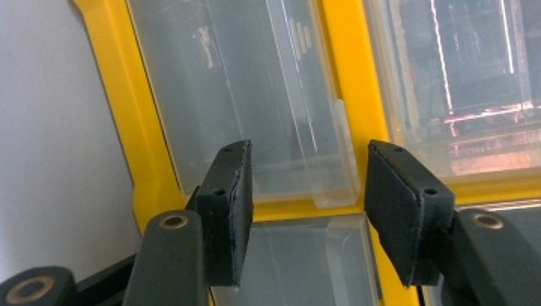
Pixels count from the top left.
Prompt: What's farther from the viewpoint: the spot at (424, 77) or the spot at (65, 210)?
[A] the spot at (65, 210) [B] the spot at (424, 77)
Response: [A]

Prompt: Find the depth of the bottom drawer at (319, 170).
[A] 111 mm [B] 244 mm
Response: [A]

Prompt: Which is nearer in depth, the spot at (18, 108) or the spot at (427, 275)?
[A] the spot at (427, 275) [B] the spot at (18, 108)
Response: [A]

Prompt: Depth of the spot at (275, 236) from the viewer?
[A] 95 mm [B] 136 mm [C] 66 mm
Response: [B]

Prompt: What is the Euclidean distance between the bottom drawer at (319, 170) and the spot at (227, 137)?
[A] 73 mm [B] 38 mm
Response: [B]

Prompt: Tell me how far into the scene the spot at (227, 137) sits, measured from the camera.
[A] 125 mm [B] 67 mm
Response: [A]

